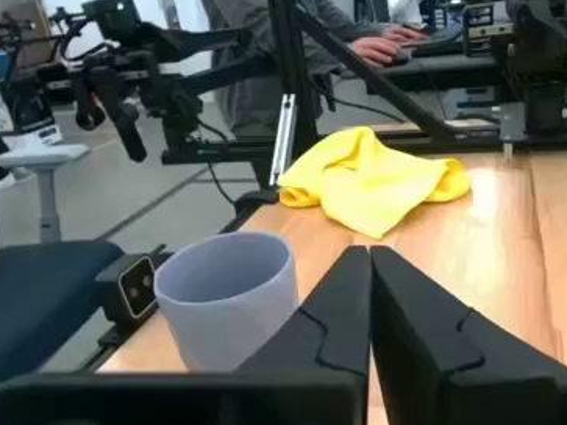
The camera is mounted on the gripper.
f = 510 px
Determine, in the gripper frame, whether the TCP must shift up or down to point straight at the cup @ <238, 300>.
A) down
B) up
A
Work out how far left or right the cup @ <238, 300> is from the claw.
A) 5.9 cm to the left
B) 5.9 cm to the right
A
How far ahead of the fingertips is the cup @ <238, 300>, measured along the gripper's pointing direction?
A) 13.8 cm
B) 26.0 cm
A
